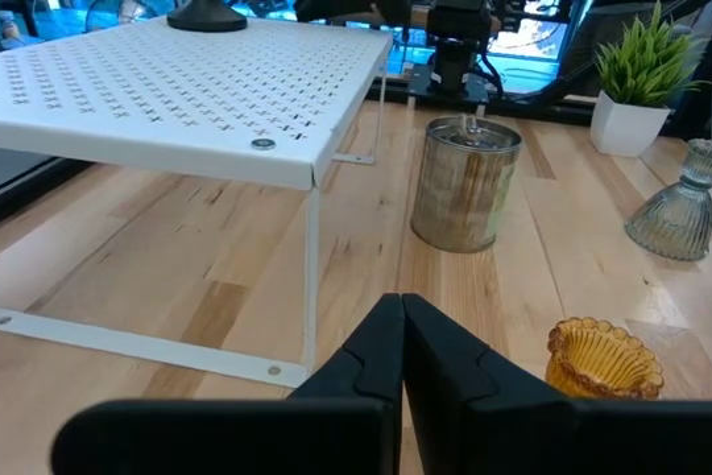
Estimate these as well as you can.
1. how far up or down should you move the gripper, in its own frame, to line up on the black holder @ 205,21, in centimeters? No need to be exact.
Go 11 cm up.
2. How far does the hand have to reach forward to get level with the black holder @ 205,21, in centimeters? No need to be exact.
Approx. 32 cm.
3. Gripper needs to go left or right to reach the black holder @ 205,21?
Pretty sure it's left.
